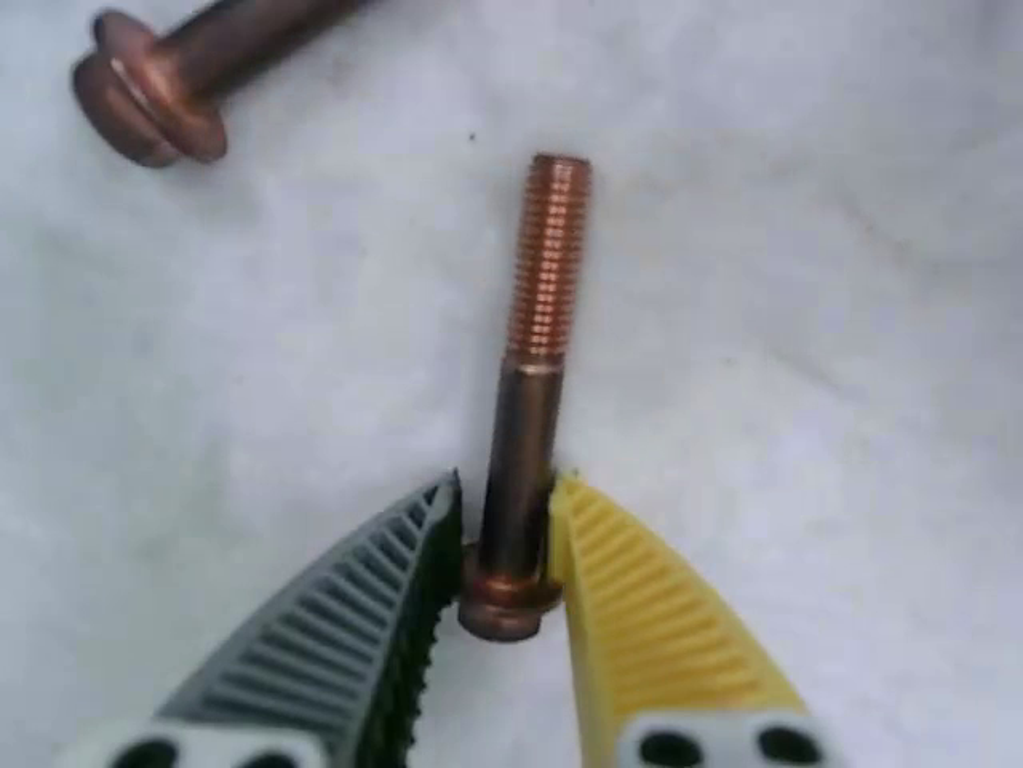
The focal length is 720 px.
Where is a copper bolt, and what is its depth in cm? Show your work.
Pixel: (529, 384)
Edges: (505, 640), (555, 155)
Size in pixels = √((555 - 505)² + (640 - 155)²) = 488 px
Actual size ≈ 7.2 cm
Depth = focal length × actual size / size in pixels = 720 × 7.2 / 488 = 10.6 cm
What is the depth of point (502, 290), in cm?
10.6
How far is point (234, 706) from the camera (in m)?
0.08
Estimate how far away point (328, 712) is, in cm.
7.8
